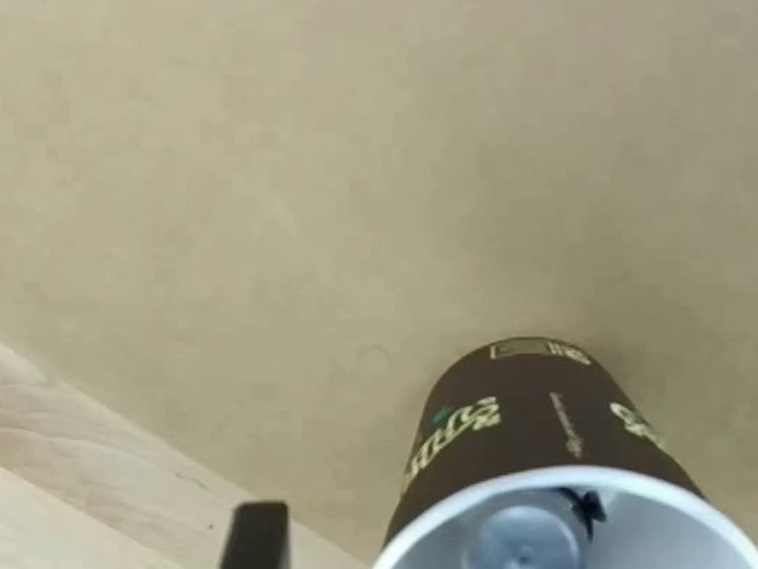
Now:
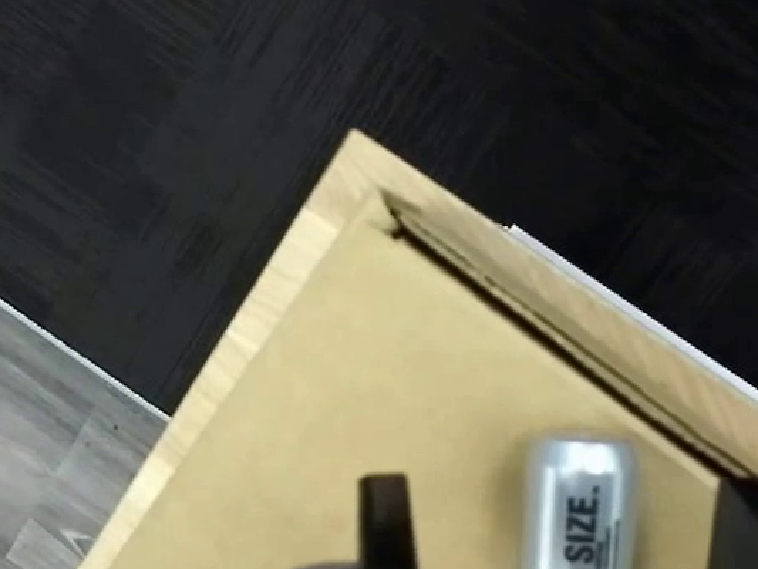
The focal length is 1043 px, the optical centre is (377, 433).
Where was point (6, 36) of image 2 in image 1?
out of view
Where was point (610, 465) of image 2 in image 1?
moved
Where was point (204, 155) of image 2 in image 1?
out of view
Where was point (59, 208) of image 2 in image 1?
out of view
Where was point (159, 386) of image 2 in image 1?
out of view
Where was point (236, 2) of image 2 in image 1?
out of view
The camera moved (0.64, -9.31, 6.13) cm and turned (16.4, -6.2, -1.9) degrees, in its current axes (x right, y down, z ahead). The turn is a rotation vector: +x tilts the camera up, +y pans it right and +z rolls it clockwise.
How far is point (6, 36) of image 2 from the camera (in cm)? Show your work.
Same point in image 1: out of view, so can't triangulate
Estimated depth ≈ 113.8 cm
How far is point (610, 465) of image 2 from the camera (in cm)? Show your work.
Same point in image 1: it moved, so can't triangulate
Estimated depth ≈ 19.4 cm
